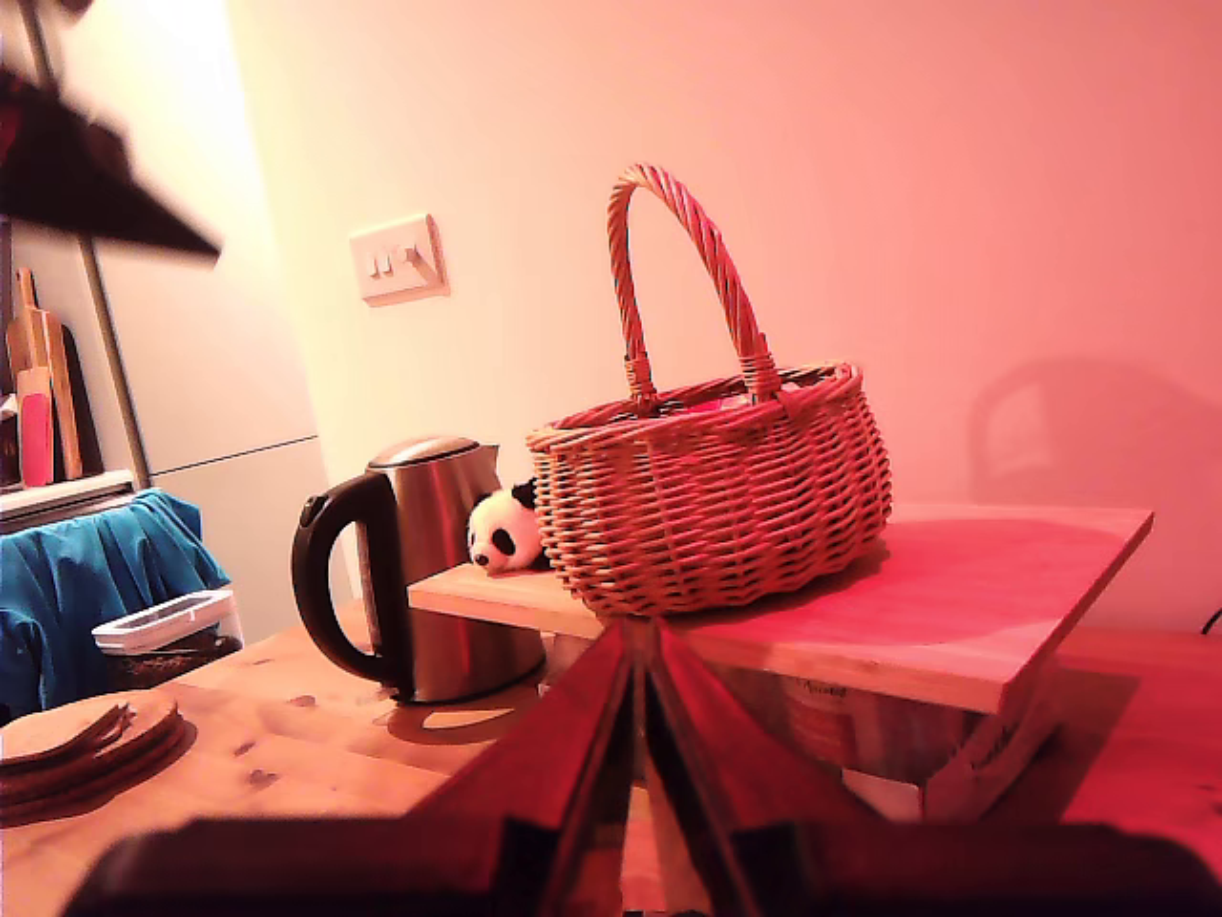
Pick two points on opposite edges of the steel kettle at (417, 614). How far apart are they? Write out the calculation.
Actual span ≈ 22.0 cm
Opposite edges: (379, 455), (438, 702)
Span in the image = √((438 − 379)² + (702 − 455)²) = 254 px
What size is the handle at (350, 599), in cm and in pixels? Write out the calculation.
Actual span ≈ 16.1 cm
Opposite edges: (337, 485), (359, 675)
Span in the image = √((359 − 337)² + (675 − 485)²) = 191 px
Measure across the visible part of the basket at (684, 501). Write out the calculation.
Actual span ≈ 17.9 cm
Opposite edges: (547, 551), (765, 342)
Span in the image = √((765 − 547)² + (551 − 342)²) = 302 px
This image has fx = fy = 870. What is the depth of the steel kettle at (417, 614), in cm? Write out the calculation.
Depth = focal length × actual span / span in the image = 870 × 22.0 / 254 = 75.4 cm
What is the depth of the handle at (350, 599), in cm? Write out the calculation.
Depth = focal length × actual span / span in the image = 870 × 16.1 / 191 = 73.3 cm
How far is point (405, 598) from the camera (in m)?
0.738
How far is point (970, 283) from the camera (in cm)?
71.0
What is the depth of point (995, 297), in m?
0.703
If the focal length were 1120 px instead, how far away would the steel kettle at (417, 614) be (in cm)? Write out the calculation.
Depth = focal length × actual span / span in the image = 1120 × 22.0 / 254 = 97.0 cm
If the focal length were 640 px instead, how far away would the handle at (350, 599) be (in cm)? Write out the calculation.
Depth = focal length × actual span / span in the image = 640 × 16.1 / 191 = 53.9 cm
